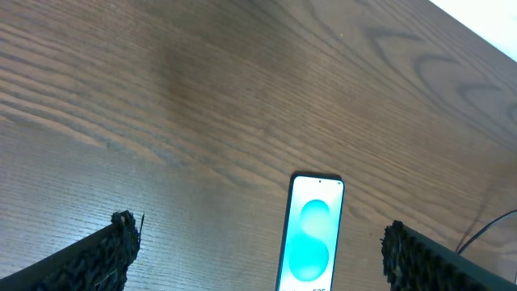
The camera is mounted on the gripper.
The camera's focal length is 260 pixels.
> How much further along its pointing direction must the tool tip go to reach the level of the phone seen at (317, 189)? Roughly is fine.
The forward offset of the phone from the gripper's fingertips along the approach axis is 197 mm.
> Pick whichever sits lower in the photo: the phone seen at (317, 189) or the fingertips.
The fingertips are lower in the photo.
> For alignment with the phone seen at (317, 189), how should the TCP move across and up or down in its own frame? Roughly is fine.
To line the gripper up with the phone seen at (317, 189) in its own frame, it should move 70 mm right and 119 mm down.
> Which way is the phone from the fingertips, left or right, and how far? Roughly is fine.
Measured sideways from the fingers, the position of the phone is 70 mm right.
